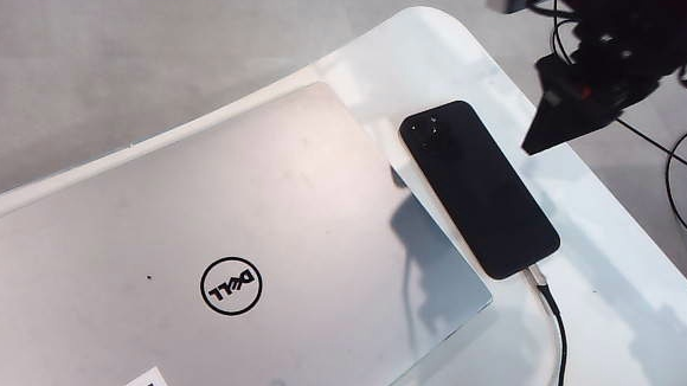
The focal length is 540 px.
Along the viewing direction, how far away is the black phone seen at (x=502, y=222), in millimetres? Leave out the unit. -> 456
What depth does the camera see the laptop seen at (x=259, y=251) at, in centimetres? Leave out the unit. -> 37.4
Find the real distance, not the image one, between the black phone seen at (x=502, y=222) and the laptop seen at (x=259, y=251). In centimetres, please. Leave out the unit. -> 21.0
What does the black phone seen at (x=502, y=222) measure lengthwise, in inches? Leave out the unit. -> 6.3
